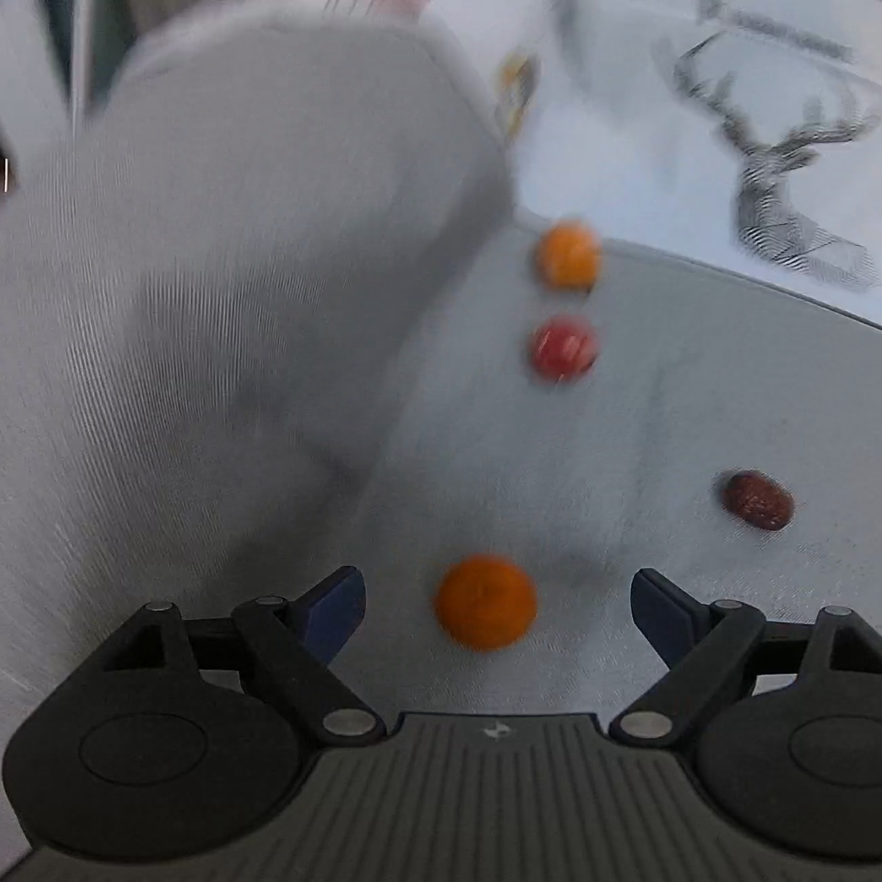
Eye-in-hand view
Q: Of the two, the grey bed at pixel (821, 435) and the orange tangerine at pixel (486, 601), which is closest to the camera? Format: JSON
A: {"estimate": "orange tangerine"}
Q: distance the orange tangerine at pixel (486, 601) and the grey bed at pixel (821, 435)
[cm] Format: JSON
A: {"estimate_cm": 20}
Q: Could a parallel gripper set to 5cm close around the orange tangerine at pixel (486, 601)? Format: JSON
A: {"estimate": true}
